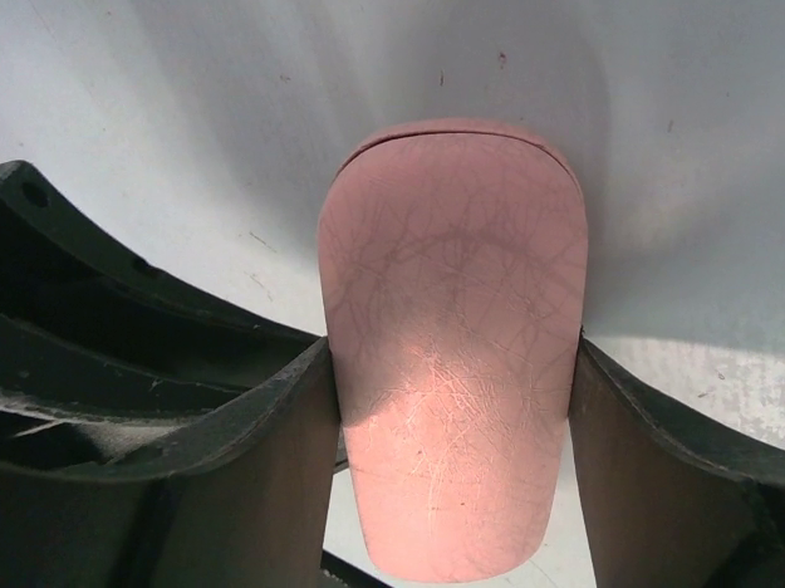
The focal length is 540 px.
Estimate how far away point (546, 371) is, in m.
0.129
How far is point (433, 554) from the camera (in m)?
0.162
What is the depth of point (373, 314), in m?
0.121
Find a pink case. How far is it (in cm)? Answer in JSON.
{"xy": [452, 226], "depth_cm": 11.1}
